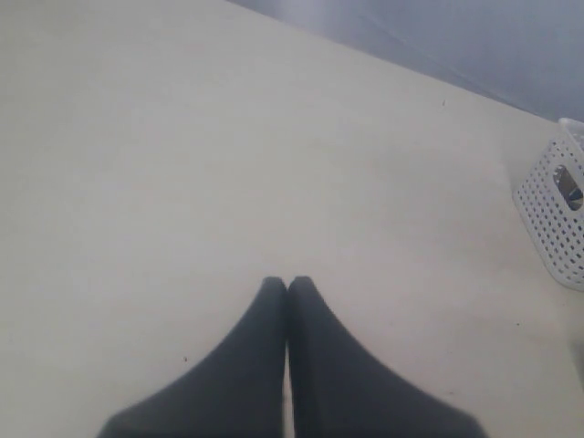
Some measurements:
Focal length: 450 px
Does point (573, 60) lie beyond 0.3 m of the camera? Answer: Yes.
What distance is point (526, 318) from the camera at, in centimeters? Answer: 35.4 cm.
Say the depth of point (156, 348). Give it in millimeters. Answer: Maybe 248 mm.
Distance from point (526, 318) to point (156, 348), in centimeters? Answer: My estimate is 27.9 cm.
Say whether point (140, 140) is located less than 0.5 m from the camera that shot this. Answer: Yes.
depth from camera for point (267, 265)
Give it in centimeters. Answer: 31.1 cm, roughly.
